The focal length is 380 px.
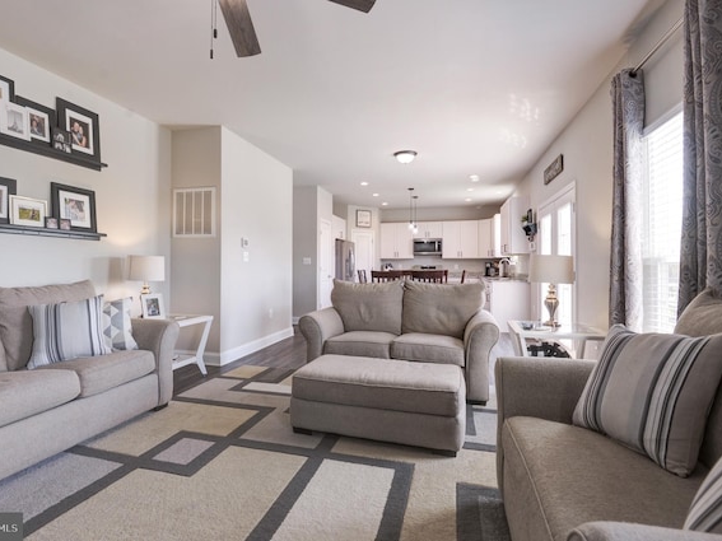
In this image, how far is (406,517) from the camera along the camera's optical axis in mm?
1638

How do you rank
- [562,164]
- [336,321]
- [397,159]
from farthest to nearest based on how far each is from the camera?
1. [397,159]
2. [562,164]
3. [336,321]

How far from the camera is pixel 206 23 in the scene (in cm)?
239

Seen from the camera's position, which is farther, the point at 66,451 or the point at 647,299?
the point at 647,299

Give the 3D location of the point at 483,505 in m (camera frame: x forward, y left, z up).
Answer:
(1.73, -0.54, -1.05)

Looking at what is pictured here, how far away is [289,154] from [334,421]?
3889 millimetres

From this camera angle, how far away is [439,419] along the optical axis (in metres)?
2.14

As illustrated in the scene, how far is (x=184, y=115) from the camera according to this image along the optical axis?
3815mm

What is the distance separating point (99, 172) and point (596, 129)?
4450mm

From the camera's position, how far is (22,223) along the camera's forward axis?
275 cm

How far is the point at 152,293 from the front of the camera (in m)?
3.86

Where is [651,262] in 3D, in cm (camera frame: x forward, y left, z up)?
(262, -190, 5)

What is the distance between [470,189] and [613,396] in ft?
21.4

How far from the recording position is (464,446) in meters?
2.32

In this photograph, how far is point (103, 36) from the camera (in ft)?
8.18

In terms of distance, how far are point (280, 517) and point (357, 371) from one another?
91cm

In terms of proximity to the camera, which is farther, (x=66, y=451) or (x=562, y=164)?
(x=562, y=164)

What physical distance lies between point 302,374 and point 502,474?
1.21 meters

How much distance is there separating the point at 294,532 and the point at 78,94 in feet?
12.4

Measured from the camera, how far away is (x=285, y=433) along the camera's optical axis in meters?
2.43

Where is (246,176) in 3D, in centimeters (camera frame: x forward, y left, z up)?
(465, 142, 116)

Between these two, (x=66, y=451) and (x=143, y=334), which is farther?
(x=143, y=334)

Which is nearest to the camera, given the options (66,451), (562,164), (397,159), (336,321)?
(66,451)
